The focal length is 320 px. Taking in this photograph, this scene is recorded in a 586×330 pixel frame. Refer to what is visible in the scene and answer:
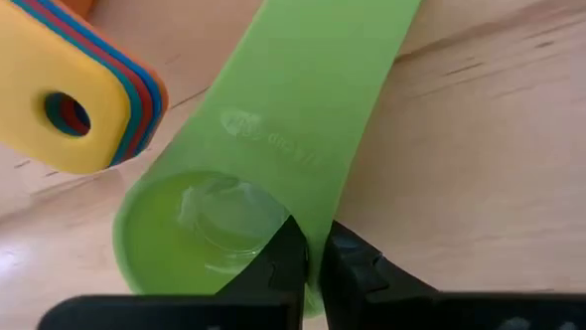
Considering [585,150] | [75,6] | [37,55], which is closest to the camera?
[37,55]

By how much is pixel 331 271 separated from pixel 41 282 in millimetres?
212

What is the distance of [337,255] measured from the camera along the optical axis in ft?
0.254

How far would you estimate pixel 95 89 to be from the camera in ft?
0.210

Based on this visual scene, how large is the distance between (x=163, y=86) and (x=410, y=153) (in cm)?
7.3

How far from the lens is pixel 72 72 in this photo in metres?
0.063

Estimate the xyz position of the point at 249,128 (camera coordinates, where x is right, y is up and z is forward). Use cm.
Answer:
(-1.3, 1.0, 9.3)

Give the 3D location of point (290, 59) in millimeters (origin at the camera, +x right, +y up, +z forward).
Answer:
(-1, 29, 90)

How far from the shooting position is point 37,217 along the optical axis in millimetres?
179

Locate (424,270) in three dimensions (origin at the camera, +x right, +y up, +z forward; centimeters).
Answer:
(4.4, -3.5, 10.7)

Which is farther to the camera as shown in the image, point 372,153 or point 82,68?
point 372,153

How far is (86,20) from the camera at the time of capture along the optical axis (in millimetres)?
127

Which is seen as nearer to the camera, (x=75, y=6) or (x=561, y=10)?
(x=561, y=10)

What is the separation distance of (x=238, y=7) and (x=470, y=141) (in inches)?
3.25

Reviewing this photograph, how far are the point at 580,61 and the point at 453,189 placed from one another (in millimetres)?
43

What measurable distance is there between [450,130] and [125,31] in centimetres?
12.2

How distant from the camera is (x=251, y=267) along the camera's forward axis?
66 millimetres

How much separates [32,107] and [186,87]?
2.29 inches

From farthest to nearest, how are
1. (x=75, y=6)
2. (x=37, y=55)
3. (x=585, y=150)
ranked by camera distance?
(x=75, y=6) → (x=585, y=150) → (x=37, y=55)

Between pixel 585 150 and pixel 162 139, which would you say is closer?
pixel 585 150

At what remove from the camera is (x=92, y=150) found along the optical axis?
0.232ft

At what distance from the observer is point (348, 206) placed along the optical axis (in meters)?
0.111

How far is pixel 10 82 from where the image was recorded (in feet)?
0.214
